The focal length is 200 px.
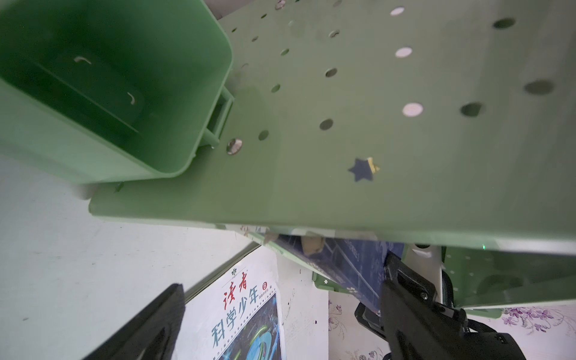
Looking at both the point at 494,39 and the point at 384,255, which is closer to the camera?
the point at 494,39

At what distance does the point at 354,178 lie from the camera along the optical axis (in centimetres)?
6.7

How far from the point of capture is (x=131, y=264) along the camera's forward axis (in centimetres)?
16.1

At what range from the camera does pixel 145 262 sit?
0.560ft

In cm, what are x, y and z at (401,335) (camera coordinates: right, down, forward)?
(4.7, 5.9, 8.0)

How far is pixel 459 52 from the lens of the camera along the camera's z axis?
72mm

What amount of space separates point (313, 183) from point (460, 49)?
0.069 meters

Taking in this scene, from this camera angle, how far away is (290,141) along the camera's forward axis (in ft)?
0.284

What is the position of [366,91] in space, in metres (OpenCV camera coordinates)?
(0.033, -0.032, 0.082)

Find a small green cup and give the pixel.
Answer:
(93, 93)

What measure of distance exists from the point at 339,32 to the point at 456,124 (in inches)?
3.03

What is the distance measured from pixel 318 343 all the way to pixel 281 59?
0.644 metres

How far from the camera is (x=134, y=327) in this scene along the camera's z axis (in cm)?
6.8

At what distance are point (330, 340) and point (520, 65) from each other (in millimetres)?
851

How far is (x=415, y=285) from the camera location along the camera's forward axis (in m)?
0.215

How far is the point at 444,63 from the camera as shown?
2.85 inches

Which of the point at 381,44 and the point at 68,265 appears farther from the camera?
the point at 68,265
